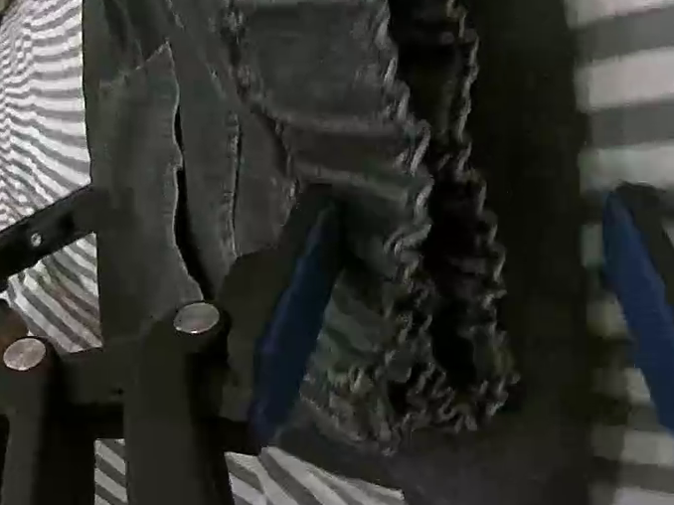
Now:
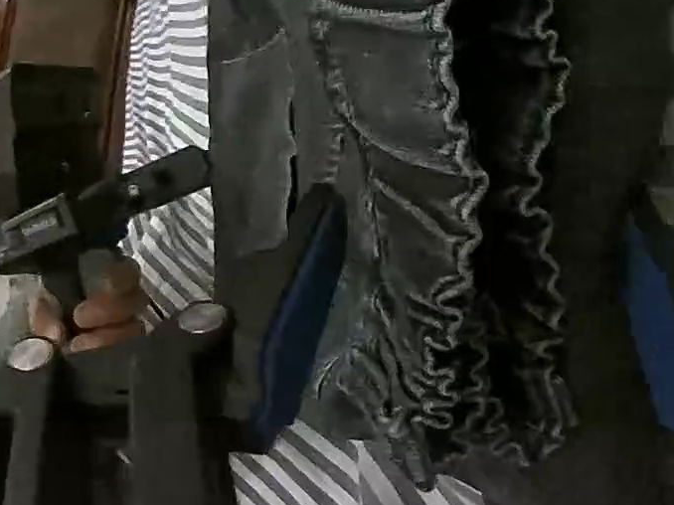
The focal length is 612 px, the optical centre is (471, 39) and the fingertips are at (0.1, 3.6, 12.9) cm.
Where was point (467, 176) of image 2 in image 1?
[408, 135]
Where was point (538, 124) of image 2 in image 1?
[459, 94]
